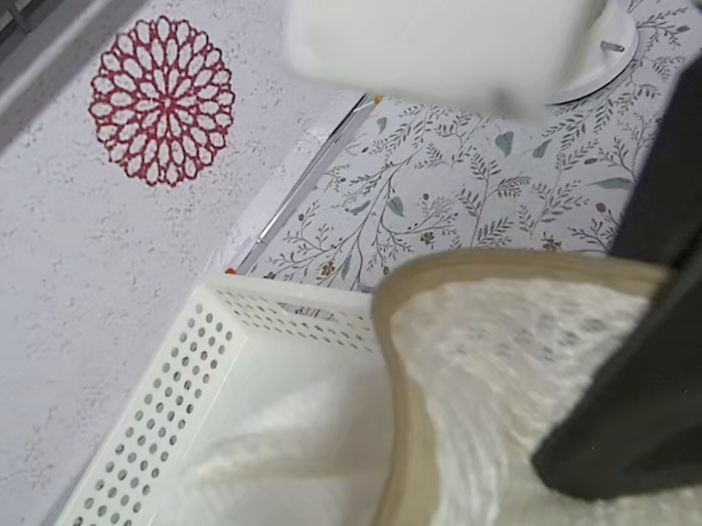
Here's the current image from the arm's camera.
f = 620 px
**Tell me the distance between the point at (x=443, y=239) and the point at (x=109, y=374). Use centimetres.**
39.3 cm.

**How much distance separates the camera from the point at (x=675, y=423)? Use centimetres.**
11.1 cm.

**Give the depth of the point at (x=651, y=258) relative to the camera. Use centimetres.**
11.7 cm.

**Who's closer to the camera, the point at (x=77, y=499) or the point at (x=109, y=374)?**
The point at (x=77, y=499).

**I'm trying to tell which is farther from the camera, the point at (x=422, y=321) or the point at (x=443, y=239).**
The point at (x=443, y=239).

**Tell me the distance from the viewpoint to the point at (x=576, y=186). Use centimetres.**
53.7 cm.

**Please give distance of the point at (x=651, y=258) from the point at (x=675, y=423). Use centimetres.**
2.6 cm.

